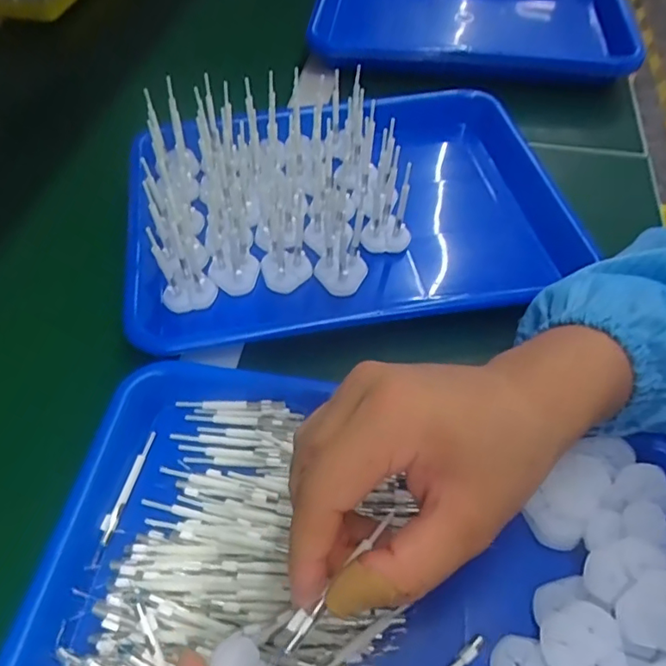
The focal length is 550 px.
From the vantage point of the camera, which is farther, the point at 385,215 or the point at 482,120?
the point at 482,120

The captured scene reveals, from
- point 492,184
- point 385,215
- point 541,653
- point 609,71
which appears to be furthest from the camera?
point 609,71

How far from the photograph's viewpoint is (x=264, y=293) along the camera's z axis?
0.398 meters

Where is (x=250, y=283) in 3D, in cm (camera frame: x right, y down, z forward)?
(-6.1, -3.6, 39.8)

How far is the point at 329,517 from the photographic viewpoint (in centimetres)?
20.3

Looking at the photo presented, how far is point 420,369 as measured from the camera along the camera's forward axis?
250mm

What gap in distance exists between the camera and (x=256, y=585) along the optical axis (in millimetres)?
271

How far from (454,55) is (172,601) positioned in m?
0.535

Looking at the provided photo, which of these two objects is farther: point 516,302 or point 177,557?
point 516,302

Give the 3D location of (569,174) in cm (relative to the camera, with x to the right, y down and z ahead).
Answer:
(22.1, -14.9, 53.0)

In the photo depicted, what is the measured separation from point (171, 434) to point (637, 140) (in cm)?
48.3

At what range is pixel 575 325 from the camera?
0.289 meters

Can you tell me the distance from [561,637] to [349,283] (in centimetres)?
24.4

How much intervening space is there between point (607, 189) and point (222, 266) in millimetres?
373

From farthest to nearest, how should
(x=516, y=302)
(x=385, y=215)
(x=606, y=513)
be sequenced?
(x=385, y=215) > (x=516, y=302) > (x=606, y=513)

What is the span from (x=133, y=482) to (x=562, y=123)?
503 millimetres

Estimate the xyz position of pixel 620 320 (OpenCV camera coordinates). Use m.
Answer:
(0.141, -0.006, 0.279)

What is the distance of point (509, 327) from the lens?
38.1 cm

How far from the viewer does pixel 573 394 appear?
25.5 centimetres

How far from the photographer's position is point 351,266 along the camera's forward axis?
404mm

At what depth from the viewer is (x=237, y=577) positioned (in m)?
0.273

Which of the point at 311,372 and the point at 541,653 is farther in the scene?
the point at 311,372

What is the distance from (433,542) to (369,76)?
53.2 cm
